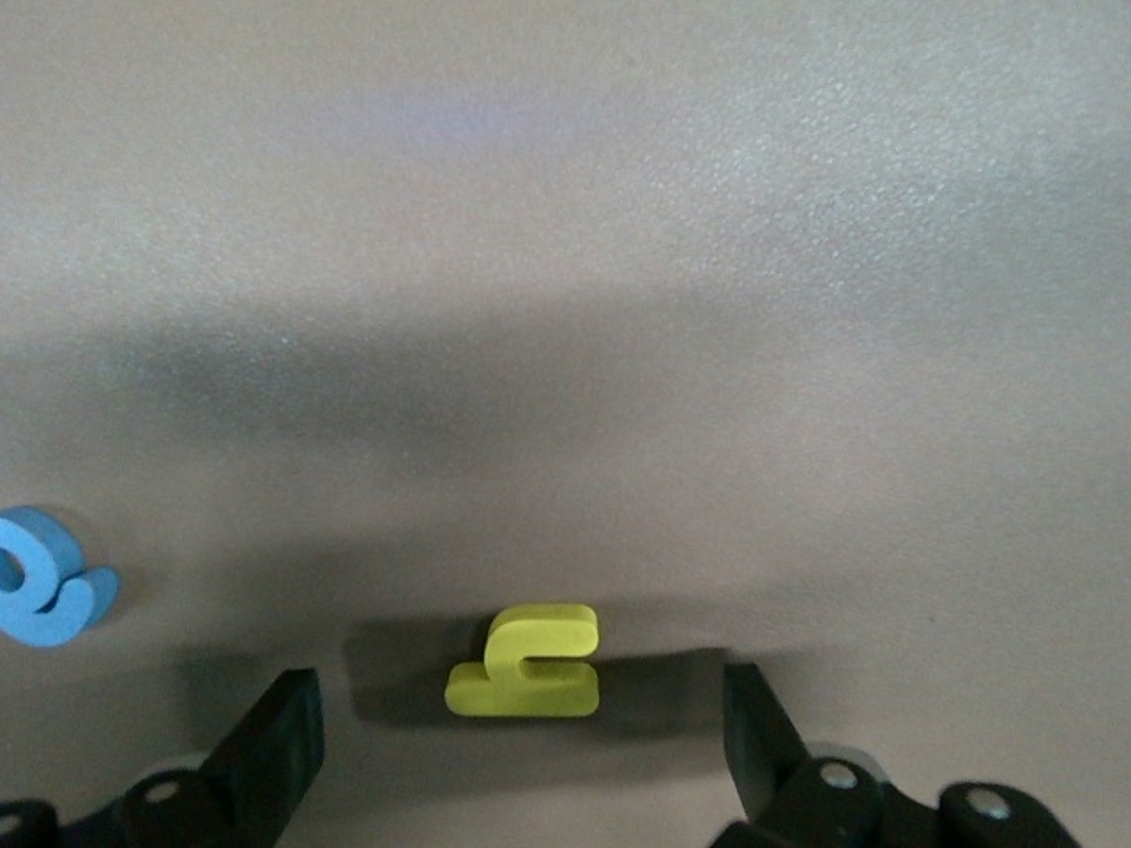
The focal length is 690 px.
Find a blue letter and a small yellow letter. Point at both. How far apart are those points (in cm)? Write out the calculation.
Blue letter: at (46, 578), depth ≈ 14.7 cm
Small yellow letter: at (525, 663), depth ≈ 14.9 cm
Gap in the image plane ≈ 10.5 cm
Depth gap = 14.9 − 14.7 = 0.2 cm
Distance = √(gap in the image plane² + depth gap²) = √(10.5² + 0.2²) = 10.5 cm
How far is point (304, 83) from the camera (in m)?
0.13
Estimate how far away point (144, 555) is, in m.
0.15
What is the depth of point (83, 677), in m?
0.16
